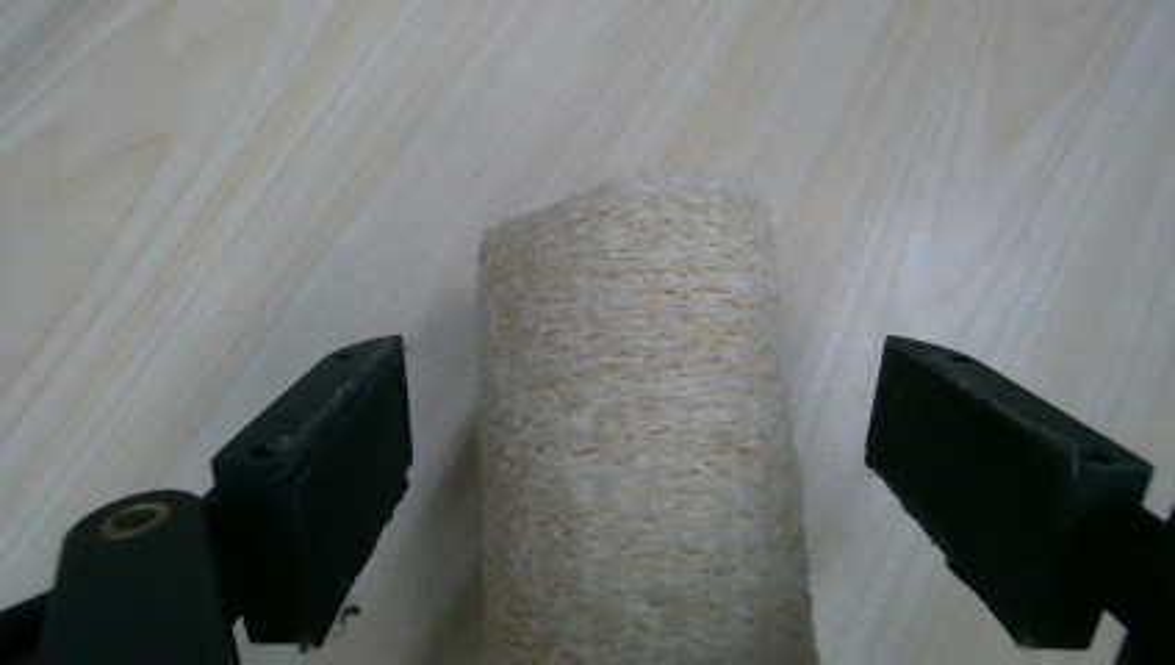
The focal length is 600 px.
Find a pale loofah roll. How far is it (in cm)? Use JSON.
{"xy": [647, 569], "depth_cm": 7.0}
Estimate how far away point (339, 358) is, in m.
0.086
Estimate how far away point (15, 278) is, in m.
0.125
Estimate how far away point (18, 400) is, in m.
0.119
